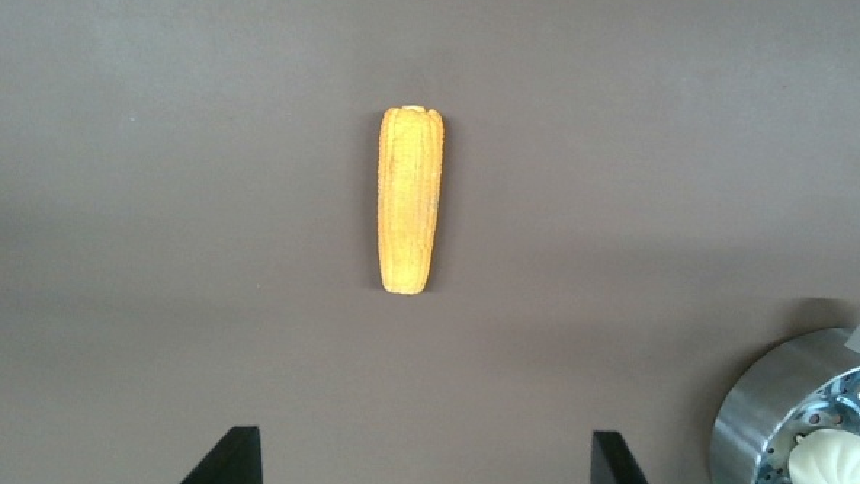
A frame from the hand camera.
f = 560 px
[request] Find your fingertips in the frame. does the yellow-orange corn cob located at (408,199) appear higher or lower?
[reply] Higher.
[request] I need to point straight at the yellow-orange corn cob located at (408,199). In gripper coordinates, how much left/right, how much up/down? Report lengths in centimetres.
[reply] 3.4 cm to the left; 5.8 cm up.
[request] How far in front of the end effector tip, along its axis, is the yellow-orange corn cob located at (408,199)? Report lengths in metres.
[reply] Roughly 0.291 m.
